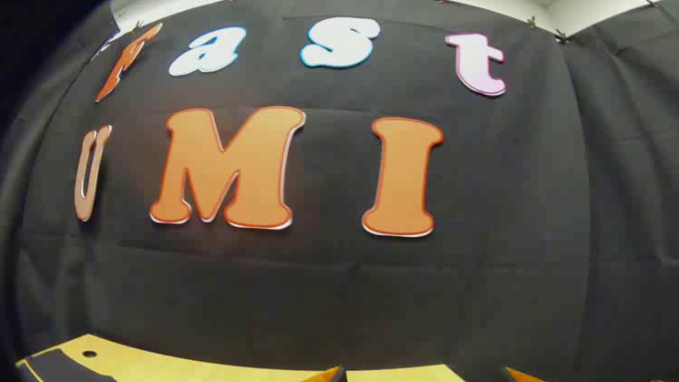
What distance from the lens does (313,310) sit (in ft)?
2.110

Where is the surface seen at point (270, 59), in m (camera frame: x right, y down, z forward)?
(-0.227, -0.437, 0.763)

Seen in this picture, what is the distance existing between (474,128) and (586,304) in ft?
2.033

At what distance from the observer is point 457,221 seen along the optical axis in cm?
66.9

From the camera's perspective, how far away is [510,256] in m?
0.604

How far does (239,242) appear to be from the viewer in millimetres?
660

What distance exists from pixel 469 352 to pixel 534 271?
1.021ft

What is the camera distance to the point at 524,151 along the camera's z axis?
0.640m

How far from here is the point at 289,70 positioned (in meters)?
0.751

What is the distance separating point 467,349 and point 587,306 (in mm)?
361

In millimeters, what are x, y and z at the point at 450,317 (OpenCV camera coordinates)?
(274, 365, 635)

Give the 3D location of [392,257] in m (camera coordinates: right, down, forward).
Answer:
(0.124, 0.180, 0.671)

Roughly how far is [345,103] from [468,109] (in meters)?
0.326

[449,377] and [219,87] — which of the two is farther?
[219,87]

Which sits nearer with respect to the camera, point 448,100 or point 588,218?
point 588,218

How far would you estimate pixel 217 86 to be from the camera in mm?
746

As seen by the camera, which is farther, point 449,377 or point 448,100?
point 448,100

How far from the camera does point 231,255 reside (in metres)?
0.650

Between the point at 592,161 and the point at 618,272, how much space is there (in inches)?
13.80

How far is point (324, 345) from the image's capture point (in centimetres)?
63.2

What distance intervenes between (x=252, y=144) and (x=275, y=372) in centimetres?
65.6
